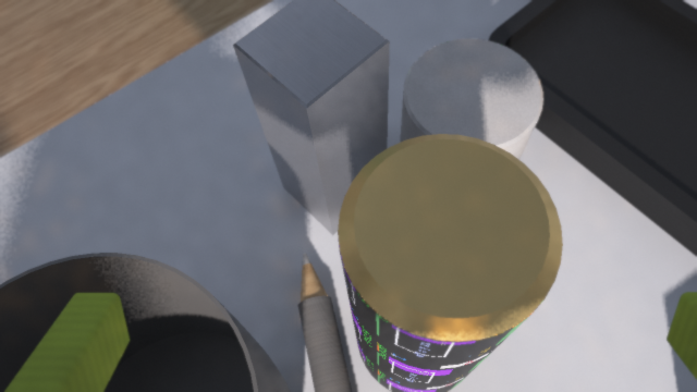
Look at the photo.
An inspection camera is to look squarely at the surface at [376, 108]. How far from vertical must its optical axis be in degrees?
90°

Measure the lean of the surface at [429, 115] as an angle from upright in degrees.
90°

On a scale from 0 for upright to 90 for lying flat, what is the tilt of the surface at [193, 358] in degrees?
90°

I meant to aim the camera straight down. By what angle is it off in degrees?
26°

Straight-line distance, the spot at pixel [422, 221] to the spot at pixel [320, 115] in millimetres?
69 mm

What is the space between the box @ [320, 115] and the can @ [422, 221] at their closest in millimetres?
36 mm

